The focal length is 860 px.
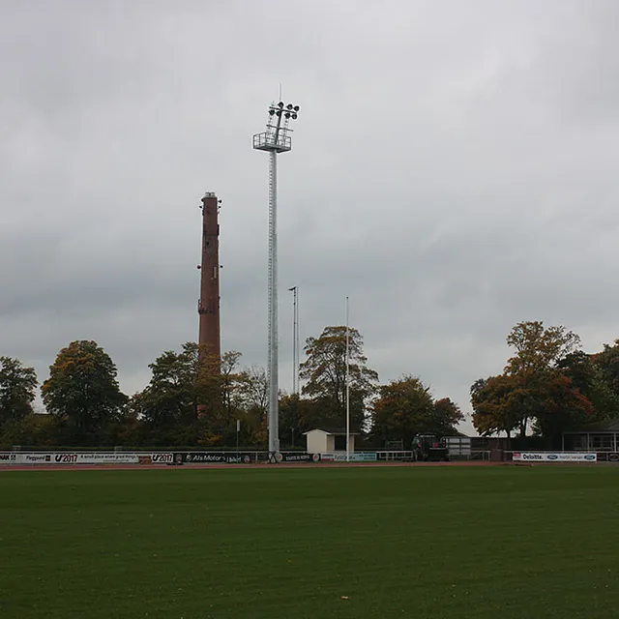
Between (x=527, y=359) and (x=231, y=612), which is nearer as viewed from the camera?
(x=231, y=612)

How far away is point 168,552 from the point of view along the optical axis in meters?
13.6

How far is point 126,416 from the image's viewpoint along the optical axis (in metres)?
78.6

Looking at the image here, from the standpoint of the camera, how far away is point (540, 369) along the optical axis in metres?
77.4

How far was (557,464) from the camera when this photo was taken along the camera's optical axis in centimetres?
6297

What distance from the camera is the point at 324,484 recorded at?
33.6m

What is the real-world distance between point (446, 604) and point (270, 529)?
7.38 m

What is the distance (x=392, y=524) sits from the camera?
18.0 meters

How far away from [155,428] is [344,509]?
57136 millimetres

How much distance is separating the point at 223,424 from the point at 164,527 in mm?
60769

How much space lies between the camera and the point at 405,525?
17.8m

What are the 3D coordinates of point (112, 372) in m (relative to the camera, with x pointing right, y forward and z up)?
(-17.86, 78.12, -5.75)

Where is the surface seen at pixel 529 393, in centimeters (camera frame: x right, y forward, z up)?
(1939, 7588, -737)

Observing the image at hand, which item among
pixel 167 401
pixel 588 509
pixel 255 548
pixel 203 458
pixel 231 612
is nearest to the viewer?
pixel 231 612

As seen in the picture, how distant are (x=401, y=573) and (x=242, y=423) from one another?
219 feet

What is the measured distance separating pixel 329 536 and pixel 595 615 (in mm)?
6990

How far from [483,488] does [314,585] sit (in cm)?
2104

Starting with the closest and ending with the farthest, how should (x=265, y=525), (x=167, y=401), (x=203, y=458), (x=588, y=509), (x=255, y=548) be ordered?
(x=255, y=548)
(x=265, y=525)
(x=588, y=509)
(x=203, y=458)
(x=167, y=401)

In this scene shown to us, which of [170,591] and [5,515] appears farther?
[5,515]

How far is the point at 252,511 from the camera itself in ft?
68.8

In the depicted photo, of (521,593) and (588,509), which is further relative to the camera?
(588,509)

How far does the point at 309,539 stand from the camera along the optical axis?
50.6 ft

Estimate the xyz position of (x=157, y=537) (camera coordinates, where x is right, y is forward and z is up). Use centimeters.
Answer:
(-273, 1541, -408)
